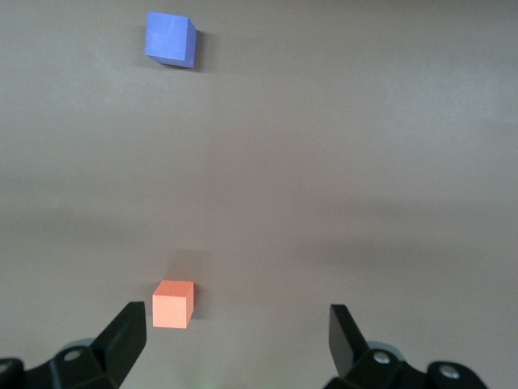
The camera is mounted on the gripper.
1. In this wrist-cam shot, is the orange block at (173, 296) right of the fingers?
no
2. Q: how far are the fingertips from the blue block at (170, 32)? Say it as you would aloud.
forty-four centimetres
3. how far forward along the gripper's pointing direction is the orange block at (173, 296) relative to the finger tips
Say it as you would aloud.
thirty-seven centimetres
